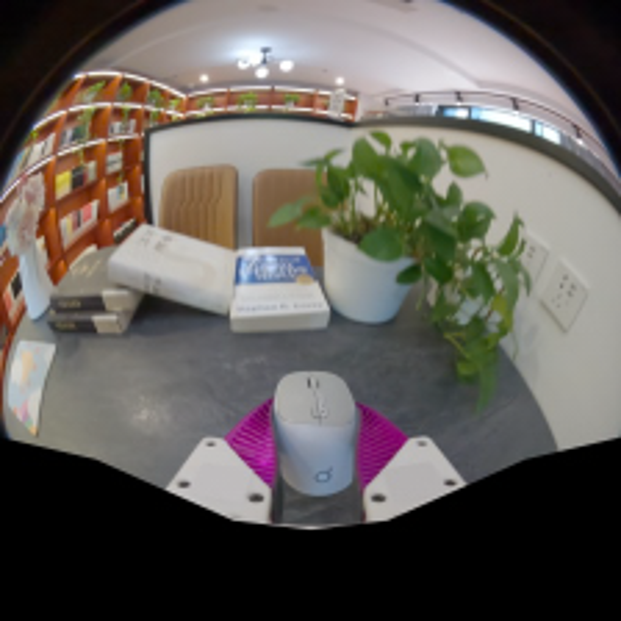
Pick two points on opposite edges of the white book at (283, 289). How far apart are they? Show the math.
Actual size ~ 13.0 cm
Endpoints: (237, 289), (320, 289)
Size in the image = 320 - 237 = 83 px
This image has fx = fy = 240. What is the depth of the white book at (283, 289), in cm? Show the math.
Distance from the camera = focal length * actual size / size in the image = 240 * 13.0 / 83 = 37.6 cm
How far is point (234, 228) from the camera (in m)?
1.065
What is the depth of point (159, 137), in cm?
83.2
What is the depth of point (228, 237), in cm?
108.8
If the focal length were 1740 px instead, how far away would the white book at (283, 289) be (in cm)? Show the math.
Distance from the camera = focal length * actual size / size in the image = 1740 * 13.0 / 83 = 272.5 cm
